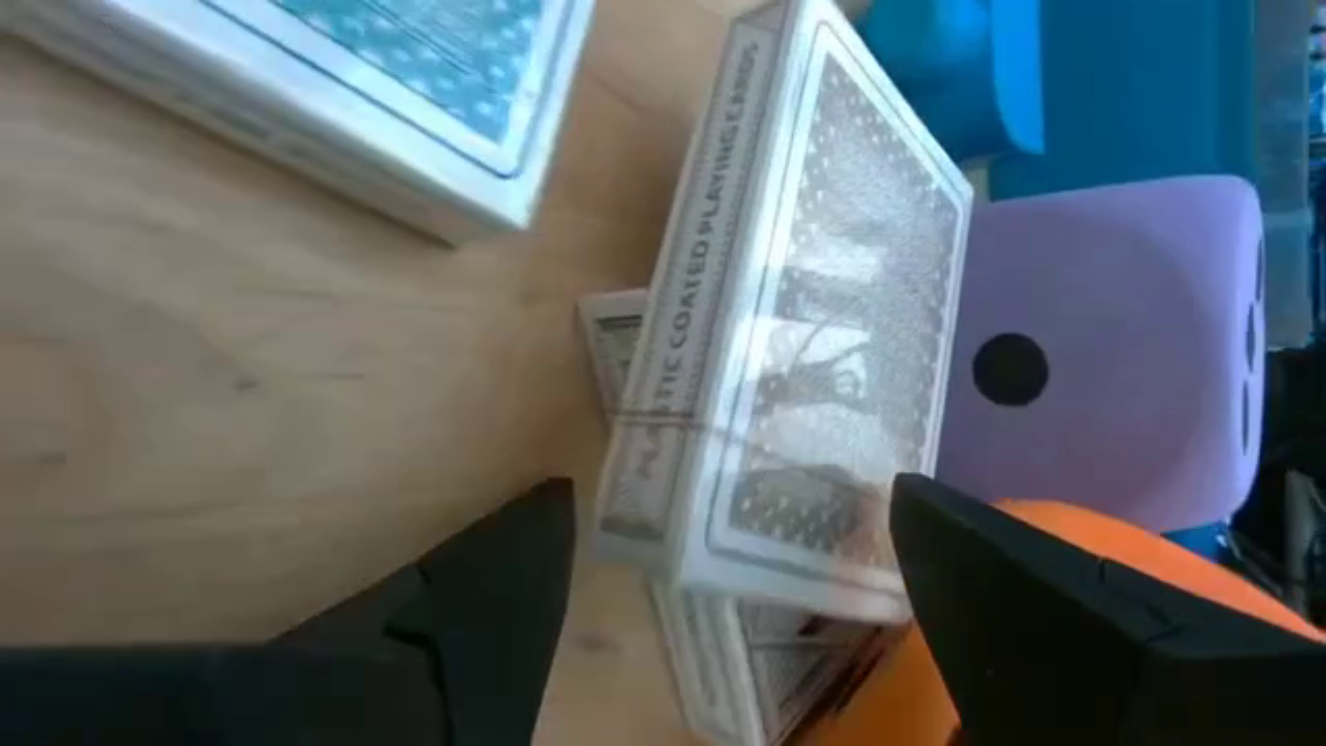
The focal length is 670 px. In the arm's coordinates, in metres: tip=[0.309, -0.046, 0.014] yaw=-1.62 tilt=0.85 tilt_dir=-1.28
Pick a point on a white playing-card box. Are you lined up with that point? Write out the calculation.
White playing-card box: pixel (798, 355)
Where the gripper would land if lowered vertically: (730, 496)
Offset right in the picture ≈ -0.001 m
Offset up in the picture ≈ 0.024 m
Picture right, in the arm's axes = (cos(yaw), sin(yaw)) = (cos(-1.62), sin(-1.62)) = (-0.049, -0.999)
Picture up, in the arm's axes = (-sin(yaw), cos(yaw)) = (0.999, -0.049)
Move = offset right × picture right + offset up × picture up = -0.001 × (-0.049, -0.999) + 0.024 × (0.999, -0.049) = (0.024, 0.000) m
Target = tip + move = (0.309, -0.046) + (0.024, 0.000) = (0.333, -0.046) m
Distance to move = √(0.024² + 0.000²) = 0.024 m
Lined up (within 0.02 m)? 0.024 ≥ 0.02, so no
